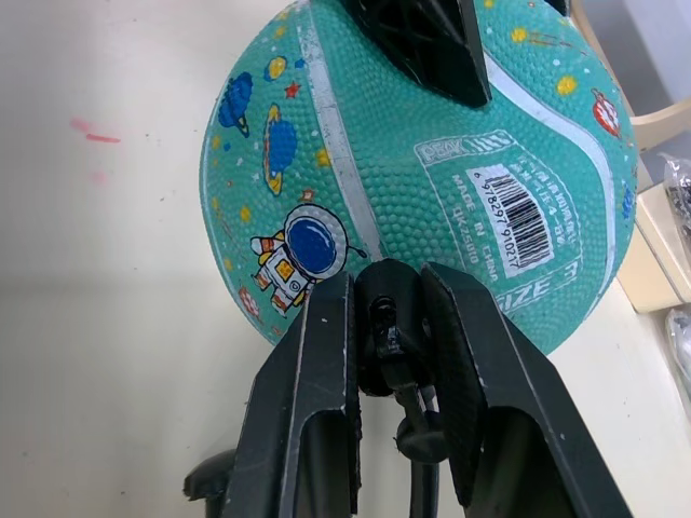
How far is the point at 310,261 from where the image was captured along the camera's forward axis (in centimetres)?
11.3

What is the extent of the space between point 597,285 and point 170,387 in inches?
7.01

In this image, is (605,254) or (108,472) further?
(108,472)

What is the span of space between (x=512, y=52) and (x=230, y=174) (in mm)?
92

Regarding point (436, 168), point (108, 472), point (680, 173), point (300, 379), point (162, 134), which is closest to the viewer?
point (300, 379)

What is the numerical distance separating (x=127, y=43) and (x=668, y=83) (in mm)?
794

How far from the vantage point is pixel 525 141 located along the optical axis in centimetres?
11.6

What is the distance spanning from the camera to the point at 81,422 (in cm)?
17.1

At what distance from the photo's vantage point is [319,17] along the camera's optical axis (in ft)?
0.407

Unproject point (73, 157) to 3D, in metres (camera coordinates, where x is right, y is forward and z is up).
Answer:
(-0.137, 0.211, 0.049)

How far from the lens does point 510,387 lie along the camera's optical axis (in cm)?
6.1

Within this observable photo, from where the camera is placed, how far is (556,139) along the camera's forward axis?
11.9 cm

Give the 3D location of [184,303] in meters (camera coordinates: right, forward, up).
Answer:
(-0.080, 0.210, -0.025)

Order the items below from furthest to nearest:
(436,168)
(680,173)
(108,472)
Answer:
(680,173)
(108,472)
(436,168)

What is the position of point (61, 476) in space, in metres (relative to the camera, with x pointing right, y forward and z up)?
(-0.110, 0.162, -0.087)

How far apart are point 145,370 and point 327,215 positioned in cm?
13.4

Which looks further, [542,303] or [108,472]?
[108,472]

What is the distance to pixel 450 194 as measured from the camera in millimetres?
106

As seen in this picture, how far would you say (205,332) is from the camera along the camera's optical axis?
0.689 ft

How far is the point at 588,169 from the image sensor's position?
119mm

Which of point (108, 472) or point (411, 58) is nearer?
point (411, 58)

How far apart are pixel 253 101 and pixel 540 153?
0.272ft

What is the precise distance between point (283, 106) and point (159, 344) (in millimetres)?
135
